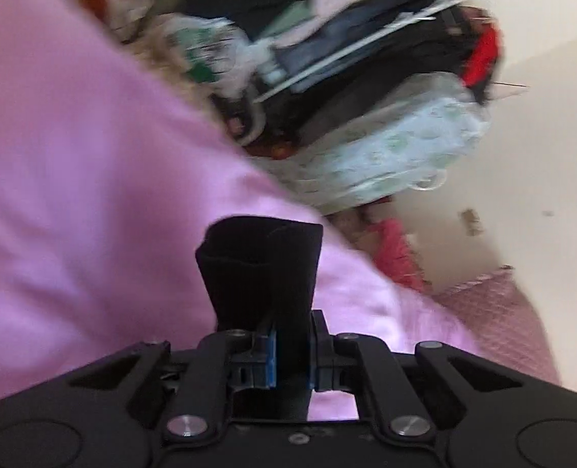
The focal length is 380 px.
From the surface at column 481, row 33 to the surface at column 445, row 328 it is 1.4 metres.
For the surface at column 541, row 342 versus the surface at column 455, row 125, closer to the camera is the surface at column 455, row 125.
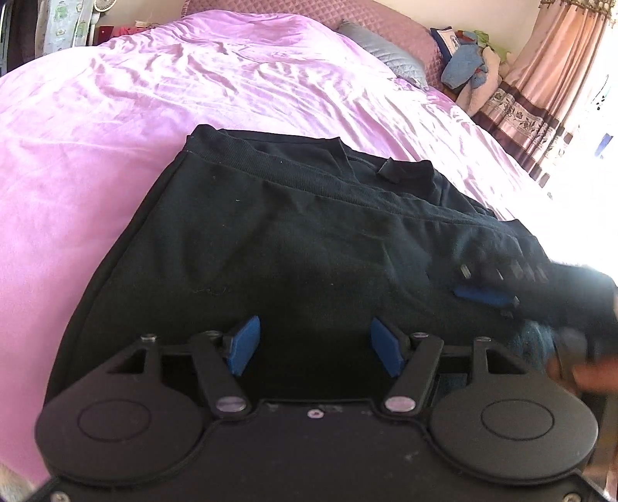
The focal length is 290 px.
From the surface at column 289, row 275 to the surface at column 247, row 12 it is 1.9 metres.
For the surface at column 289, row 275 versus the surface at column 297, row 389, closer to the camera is the surface at column 297, row 389.
